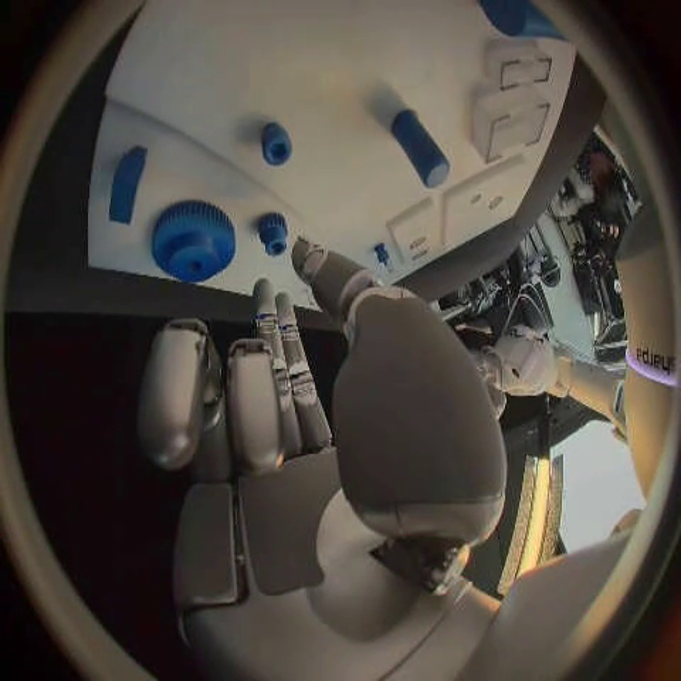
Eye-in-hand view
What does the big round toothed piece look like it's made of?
Blue plastic

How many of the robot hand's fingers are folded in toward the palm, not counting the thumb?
Two fingers are folded in.

which of point (413, 230) and point (329, 169) does the camera see from farther away
Point (413, 230) is more distant.

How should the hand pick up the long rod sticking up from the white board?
Grip it around its sides and pull gently along its length.

Point (243, 236) is how far from the camera?
Looks like 13.1cm.

